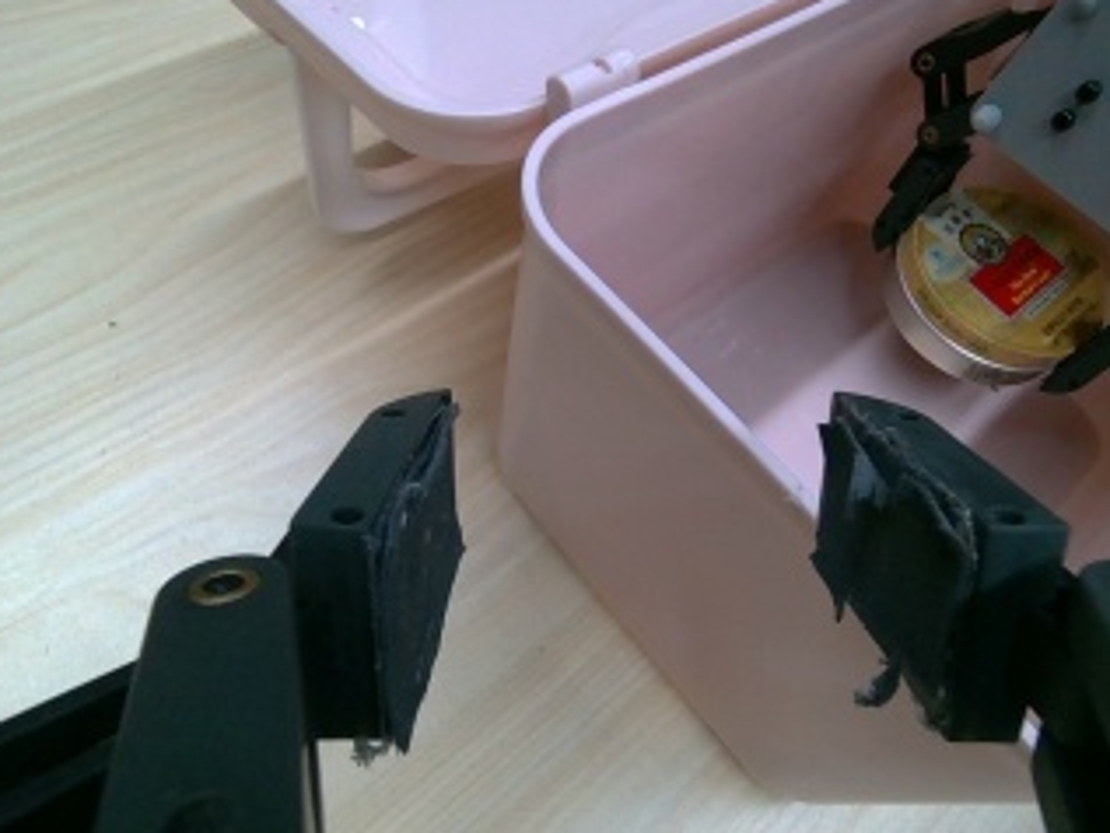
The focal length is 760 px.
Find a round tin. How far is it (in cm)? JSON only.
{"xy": [996, 281], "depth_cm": 25.1}
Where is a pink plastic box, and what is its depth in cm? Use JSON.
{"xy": [705, 316], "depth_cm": 29.4}
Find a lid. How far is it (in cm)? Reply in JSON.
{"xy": [439, 57], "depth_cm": 20.7}
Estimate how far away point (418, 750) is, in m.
0.21
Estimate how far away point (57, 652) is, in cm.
20.6
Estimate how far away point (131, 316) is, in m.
0.26
